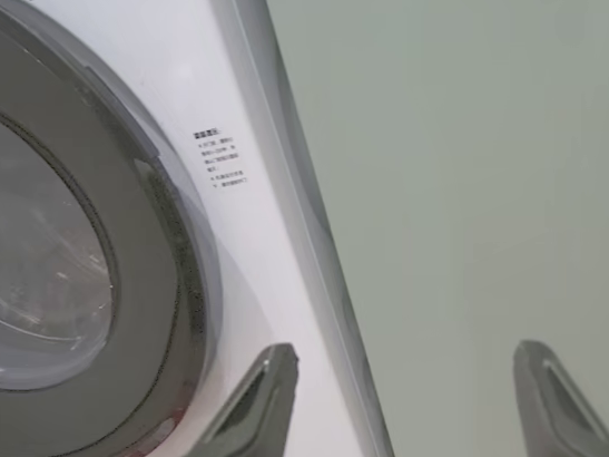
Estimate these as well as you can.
Tell me the distance from the viewpoint to the spot at [294, 62]. Reply in plain English. The camera is 47.3 cm from the spot at [294, 62].
what's the real distance the spot at [72, 449] to the spot at [294, 62]
Reply in plain English. Best guess: 45.9 cm.
Estimate depth: the spot at [156, 195]. Reply in plain English. Depth: 48.2 cm.
